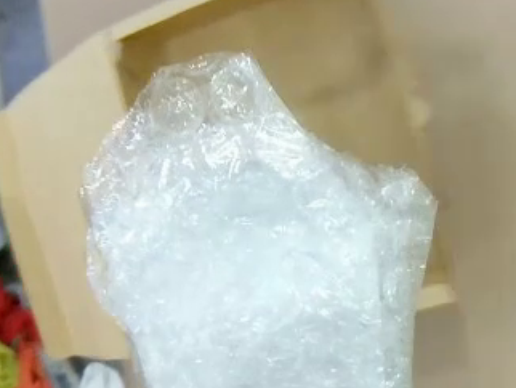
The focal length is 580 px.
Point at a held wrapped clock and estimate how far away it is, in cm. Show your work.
Pixel: (262, 351)
Edges: (130, 347), (414, 324)
Size in pixels = sqrt((414 - 130)**2 + (347 - 324)**2) = 285 px
Real size ~ 5.7 cm
Depth = focal length * real size / size in pixels = 580 * 5.7 / 285 = 11.6 cm
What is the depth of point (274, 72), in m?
0.44
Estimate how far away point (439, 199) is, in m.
0.43
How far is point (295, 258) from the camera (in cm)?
10.3
